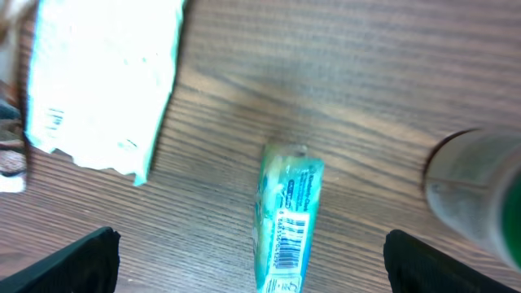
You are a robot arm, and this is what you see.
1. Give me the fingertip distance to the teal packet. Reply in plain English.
The gap is 3.8 cm.
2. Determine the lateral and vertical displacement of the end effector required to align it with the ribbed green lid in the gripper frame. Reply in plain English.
10.4 cm to the right and 0.5 cm up in the end effector's frame.
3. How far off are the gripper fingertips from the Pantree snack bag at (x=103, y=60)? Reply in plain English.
About 13.3 cm straight-line.
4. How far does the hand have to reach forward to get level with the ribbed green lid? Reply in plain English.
I'd say 1.6 cm.
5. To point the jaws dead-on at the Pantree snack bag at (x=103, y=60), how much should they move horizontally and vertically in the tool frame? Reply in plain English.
In the end effector's frame, pointing the fingers straight at the Pantree snack bag at (x=103, y=60) calls for a shift of 8.9 cm to the left and 5.3 cm up.
